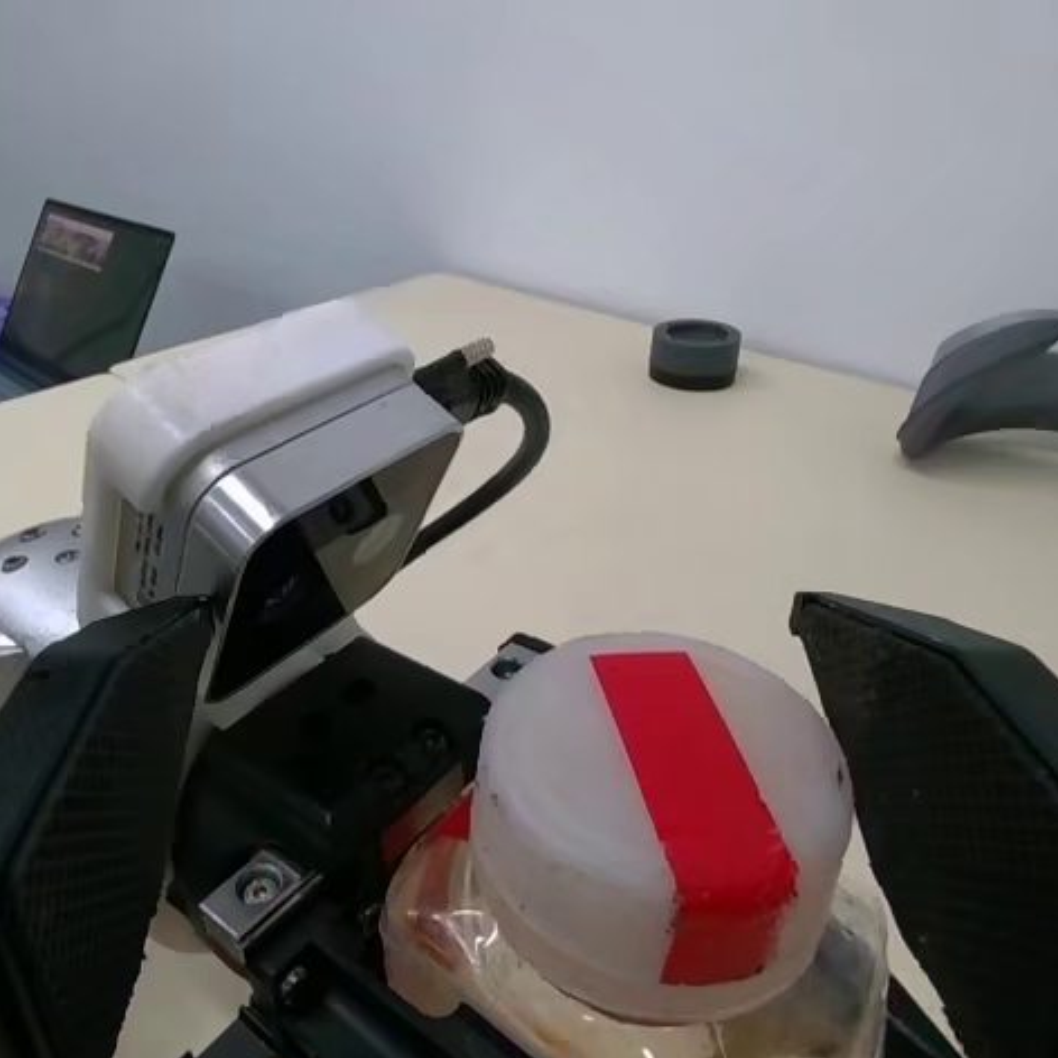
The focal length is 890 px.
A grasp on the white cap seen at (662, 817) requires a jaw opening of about 3 centimeters.
